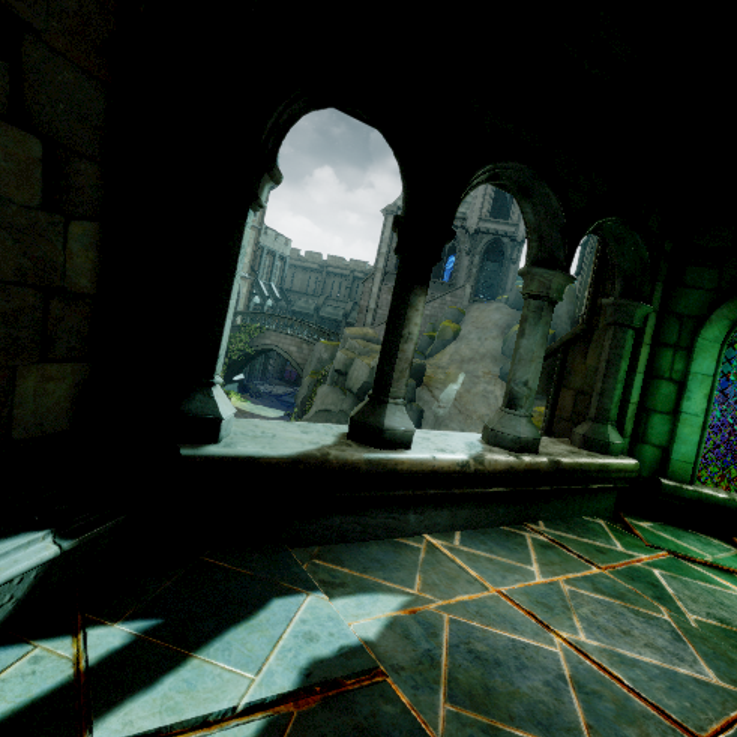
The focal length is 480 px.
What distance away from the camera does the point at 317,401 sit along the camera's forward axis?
28363 mm

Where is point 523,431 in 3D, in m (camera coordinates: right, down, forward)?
(1.27, 0.50, 3.97)

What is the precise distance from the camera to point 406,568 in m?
3.05

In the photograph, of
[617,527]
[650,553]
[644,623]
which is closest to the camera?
[644,623]

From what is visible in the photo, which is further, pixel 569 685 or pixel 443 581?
pixel 443 581

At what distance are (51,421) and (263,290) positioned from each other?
48988 mm

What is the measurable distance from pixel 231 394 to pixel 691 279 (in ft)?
130

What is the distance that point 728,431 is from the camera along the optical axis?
12379mm

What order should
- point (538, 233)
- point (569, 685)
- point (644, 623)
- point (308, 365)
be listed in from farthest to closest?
point (308, 365) → point (538, 233) → point (644, 623) → point (569, 685)

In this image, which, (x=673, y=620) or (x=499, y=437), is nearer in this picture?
(x=673, y=620)

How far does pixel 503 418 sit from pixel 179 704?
9.87ft

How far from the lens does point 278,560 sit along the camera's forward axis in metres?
2.76

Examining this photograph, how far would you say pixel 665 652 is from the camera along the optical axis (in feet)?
8.82

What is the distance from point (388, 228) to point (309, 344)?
11.5 metres

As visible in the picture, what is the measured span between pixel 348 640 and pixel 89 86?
274 cm

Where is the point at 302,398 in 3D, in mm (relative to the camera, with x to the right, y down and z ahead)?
(-4632, 1959, 34102)

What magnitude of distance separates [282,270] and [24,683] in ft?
184

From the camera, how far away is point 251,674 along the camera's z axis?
6.31ft

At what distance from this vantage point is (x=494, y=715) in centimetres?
201

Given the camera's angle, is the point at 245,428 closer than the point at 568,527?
Yes

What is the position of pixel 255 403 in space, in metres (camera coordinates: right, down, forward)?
(-9.86, 2.84, 42.69)

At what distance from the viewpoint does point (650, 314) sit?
189 inches

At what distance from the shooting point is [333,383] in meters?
29.8
